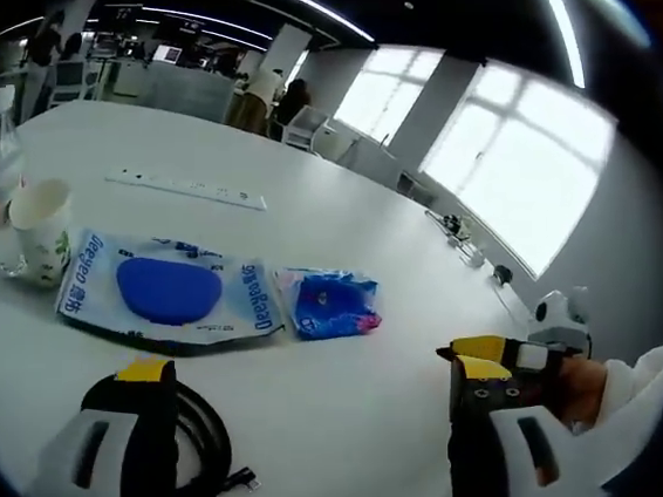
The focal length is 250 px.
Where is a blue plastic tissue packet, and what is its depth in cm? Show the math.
Pixel: (327, 303)
Edge pixels: (325, 270), (332, 337)
Size in pixels = sqrt((332 - 325)**2 + (337 - 270)**2) = 67 px
Real size ~ 7.9 cm
Depth = focal length * real size / size in pixels = 250 * 7.9 / 67 = 29.5 cm
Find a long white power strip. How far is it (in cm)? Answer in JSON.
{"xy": [132, 177], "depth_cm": 31.4}
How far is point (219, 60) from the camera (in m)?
3.869
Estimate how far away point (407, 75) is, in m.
2.739
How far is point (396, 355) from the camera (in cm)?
29.4
